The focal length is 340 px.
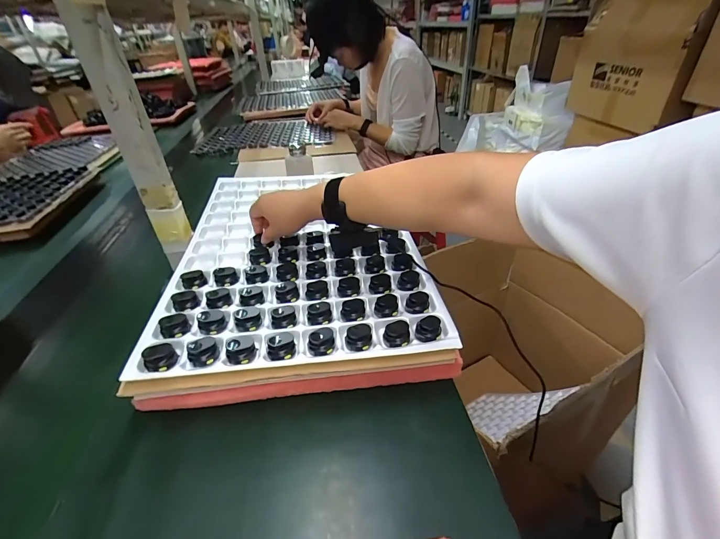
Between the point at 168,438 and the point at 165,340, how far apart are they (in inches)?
3.98

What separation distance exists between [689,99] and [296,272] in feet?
5.019

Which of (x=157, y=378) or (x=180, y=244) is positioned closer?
(x=157, y=378)

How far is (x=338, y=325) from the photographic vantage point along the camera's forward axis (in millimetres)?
402

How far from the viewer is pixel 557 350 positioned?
3.353ft

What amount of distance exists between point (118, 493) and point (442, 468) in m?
0.310

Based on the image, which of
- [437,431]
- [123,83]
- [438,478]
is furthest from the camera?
[123,83]

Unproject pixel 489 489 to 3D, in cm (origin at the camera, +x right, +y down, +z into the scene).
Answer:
(12.4, 21.1, 33.0)

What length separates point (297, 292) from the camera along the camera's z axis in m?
0.455

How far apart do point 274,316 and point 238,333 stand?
0.147 ft

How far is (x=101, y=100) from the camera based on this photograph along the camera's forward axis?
44.2 cm

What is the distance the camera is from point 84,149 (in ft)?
4.096

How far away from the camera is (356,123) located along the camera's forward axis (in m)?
1.283

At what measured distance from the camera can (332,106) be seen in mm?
1305

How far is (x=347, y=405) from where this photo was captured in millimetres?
402

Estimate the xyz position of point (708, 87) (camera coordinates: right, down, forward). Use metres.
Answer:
(1.163, -0.610, 1.152)

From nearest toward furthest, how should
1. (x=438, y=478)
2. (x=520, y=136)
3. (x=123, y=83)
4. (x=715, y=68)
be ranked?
1. (x=438, y=478)
2. (x=123, y=83)
3. (x=715, y=68)
4. (x=520, y=136)

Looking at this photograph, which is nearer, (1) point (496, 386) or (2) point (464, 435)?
(2) point (464, 435)

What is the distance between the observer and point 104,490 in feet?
1.075

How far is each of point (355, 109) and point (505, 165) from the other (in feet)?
4.179

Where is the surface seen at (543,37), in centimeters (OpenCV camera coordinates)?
(120.1, -152.0, 225.6)

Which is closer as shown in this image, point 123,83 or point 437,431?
point 437,431

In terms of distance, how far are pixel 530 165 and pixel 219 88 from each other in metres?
2.674
